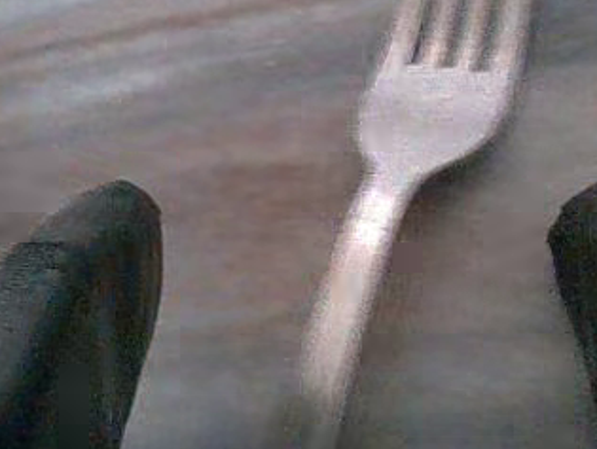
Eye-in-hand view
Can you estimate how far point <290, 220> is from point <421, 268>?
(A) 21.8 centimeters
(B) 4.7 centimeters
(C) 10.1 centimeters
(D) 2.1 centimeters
(D)
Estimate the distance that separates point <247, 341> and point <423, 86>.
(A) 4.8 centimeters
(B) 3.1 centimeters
(A)
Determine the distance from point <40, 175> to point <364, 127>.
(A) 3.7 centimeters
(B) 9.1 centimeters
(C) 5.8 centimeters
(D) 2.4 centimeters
(C)
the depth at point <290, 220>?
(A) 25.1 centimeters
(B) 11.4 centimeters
(B)
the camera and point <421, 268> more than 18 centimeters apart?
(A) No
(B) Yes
(A)
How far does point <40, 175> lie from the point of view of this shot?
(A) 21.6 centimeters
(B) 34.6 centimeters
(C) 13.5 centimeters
(C)
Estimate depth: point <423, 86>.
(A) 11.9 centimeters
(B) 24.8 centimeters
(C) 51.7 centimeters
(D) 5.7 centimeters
(A)
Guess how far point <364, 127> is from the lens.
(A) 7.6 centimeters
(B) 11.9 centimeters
(B)
